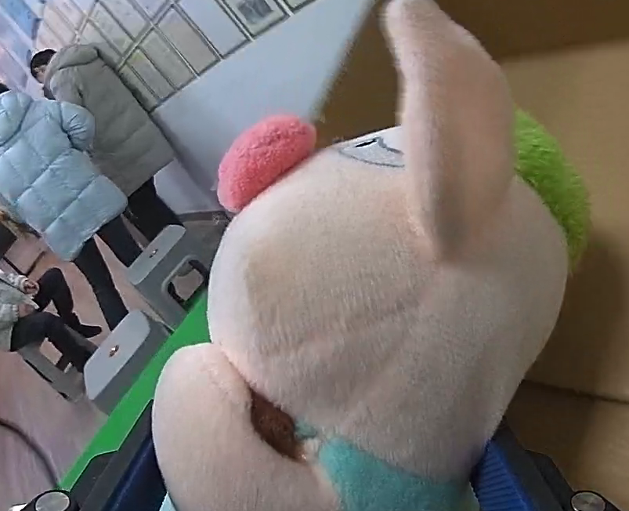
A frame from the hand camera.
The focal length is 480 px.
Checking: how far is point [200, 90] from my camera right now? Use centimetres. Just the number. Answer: 224.4
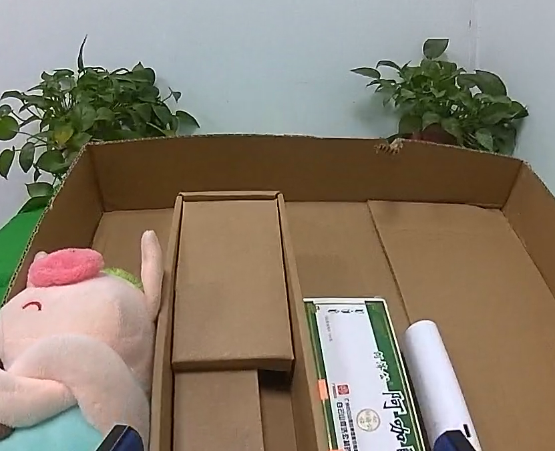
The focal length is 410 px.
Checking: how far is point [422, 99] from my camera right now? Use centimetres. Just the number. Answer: 99.3
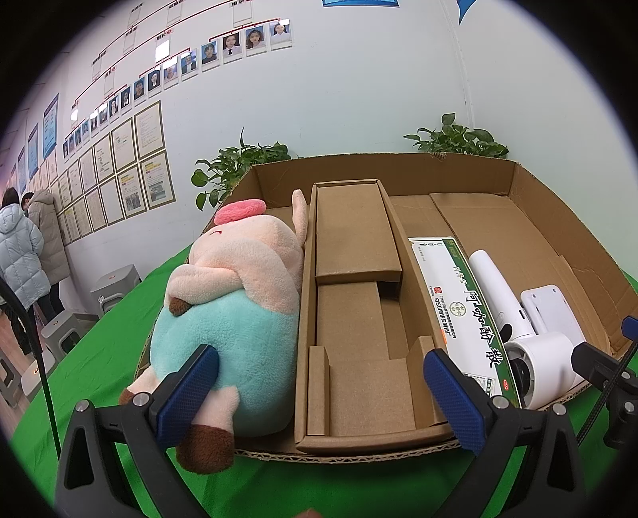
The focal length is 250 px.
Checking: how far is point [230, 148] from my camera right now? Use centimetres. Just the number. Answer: 102.0
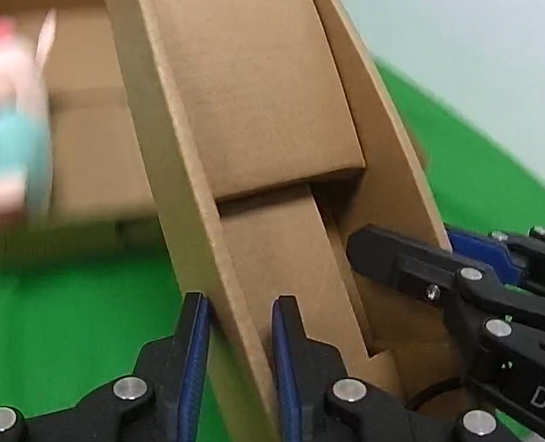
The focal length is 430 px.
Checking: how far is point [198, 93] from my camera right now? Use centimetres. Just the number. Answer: 14.4
